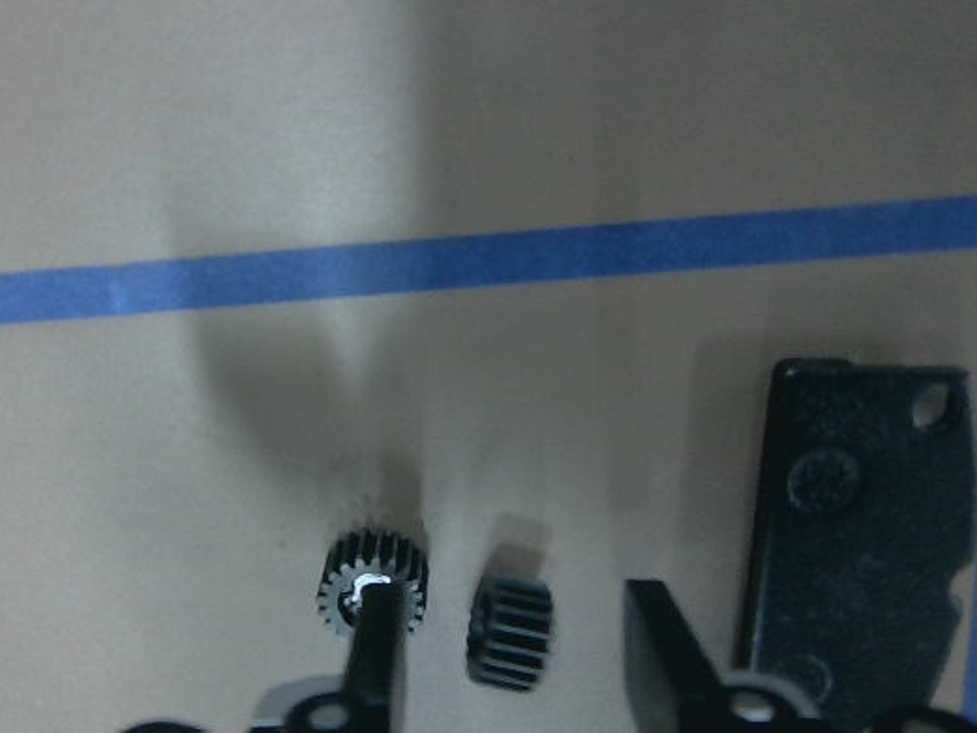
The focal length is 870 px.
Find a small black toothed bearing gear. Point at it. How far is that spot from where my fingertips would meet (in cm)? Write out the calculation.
Where the fingertips would meet: at (513, 632), depth ≈ 16.0 cm
Small black toothed bearing gear: at (509, 634), depth ≈ 16.9 cm
Ahead = object depth − fingertip depth = 16.9 − 16.0 = 0.9 cm
Right of the fingertips ≈ 0.0 cm
Down from the fingertips ≈ 0.4 cm
Distance = √(ahead² + right² + down²) = √(0.9² + 0.0² + 0.4²) = 1.0 cm
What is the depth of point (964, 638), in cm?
18.4
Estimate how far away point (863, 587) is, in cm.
16.9
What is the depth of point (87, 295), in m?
0.163
